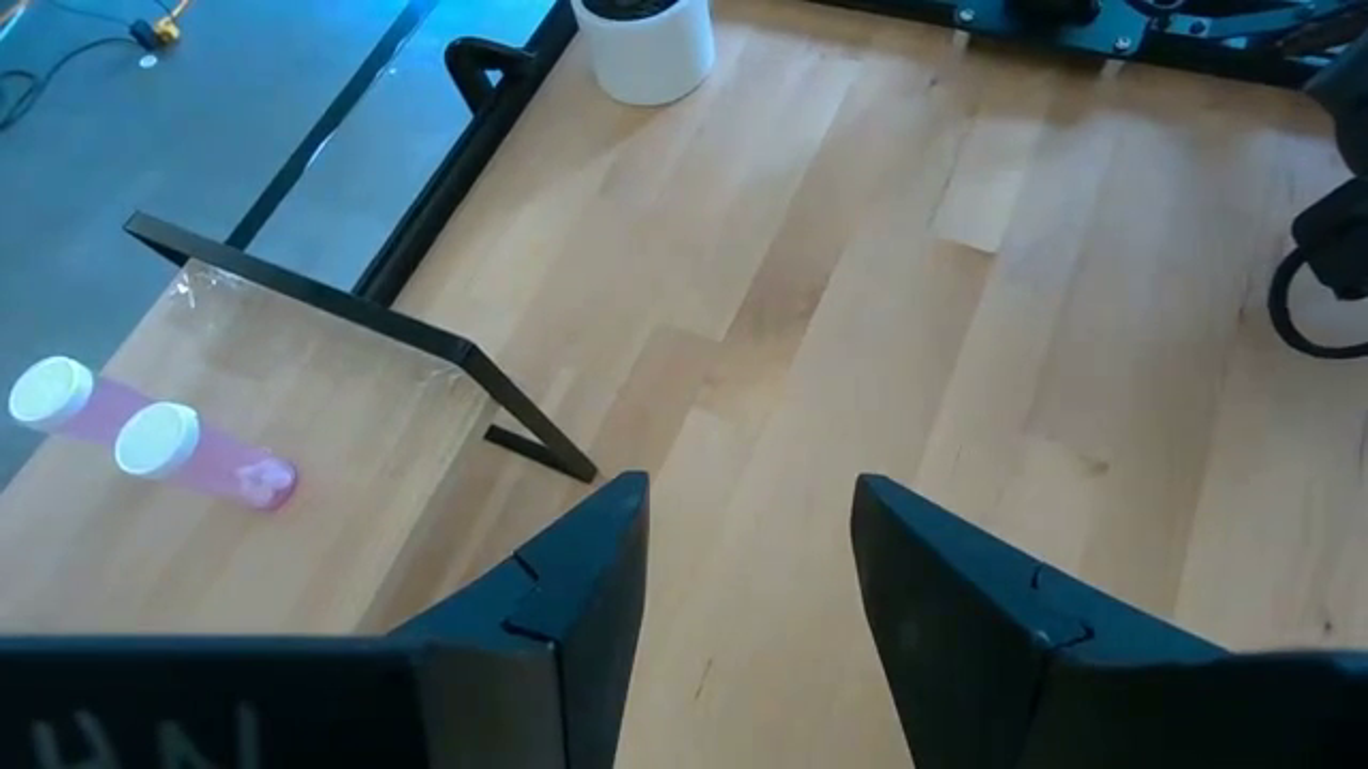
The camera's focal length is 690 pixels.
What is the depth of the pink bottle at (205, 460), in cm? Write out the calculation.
True size ≈ 2.4 cm
Opposite edges: (197, 490), (214, 428)
Size in the image = √((214 - 197)² + (490 - 428)²) = 64 px
Depth = focal length · true size / size in the image = 690 · 2.4 / 64 = 25.9 cm
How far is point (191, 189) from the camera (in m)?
1.936
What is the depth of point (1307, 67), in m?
0.448
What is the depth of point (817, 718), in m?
0.358
